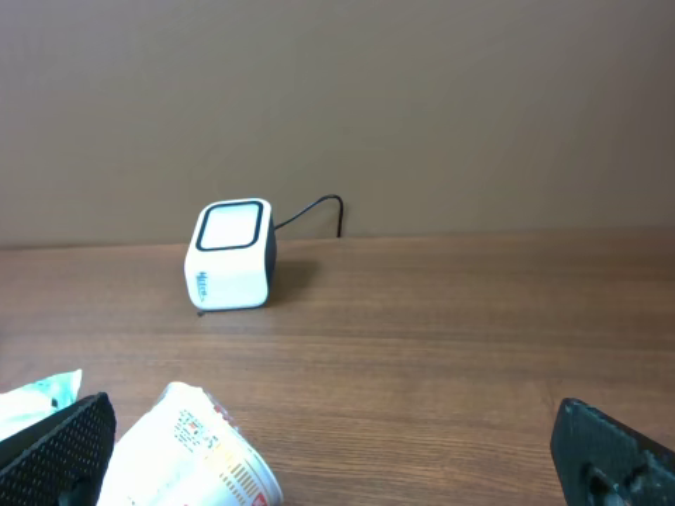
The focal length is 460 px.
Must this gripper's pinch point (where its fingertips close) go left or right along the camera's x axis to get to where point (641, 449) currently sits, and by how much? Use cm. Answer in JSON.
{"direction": "right", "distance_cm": 4.8}

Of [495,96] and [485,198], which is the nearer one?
[495,96]

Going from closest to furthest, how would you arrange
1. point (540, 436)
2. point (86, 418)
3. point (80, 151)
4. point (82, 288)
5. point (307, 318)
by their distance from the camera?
point (86, 418)
point (540, 436)
point (307, 318)
point (82, 288)
point (80, 151)

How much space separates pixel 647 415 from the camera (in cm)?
31.3

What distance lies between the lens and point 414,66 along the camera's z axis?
20.72 inches

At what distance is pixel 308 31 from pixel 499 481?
0.49 m

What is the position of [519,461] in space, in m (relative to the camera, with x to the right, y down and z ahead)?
(0.117, 0.134, 0.293)

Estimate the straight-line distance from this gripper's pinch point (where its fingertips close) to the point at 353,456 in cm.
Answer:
24.0

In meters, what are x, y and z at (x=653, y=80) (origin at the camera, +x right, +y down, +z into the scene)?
(0.342, -0.187, 0.492)

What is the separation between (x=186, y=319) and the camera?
49.7 centimetres

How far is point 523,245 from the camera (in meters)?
0.56

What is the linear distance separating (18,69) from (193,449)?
63.2cm

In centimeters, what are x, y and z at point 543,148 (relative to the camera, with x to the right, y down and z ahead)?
(24.6, -12.5, 54.4)

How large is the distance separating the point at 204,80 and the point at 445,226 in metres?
0.36

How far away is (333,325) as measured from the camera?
453 mm

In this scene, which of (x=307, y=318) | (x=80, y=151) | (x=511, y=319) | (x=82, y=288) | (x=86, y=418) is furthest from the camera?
(x=80, y=151)

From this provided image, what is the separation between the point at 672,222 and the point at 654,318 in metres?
0.22

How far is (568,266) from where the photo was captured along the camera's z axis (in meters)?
0.50

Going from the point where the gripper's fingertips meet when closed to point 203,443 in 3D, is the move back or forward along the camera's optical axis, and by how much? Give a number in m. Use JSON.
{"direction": "forward", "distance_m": 0.138}

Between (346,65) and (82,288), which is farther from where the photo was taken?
(82,288)

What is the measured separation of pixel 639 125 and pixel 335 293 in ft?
1.29

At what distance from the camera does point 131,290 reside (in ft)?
1.89

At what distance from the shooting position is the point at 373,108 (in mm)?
556

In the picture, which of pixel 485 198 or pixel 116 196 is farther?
pixel 116 196

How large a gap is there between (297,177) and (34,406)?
1.286 ft

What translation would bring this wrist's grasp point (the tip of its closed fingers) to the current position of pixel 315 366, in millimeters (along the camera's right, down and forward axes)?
(-18, 65, 305)

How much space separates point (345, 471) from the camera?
30.0 cm
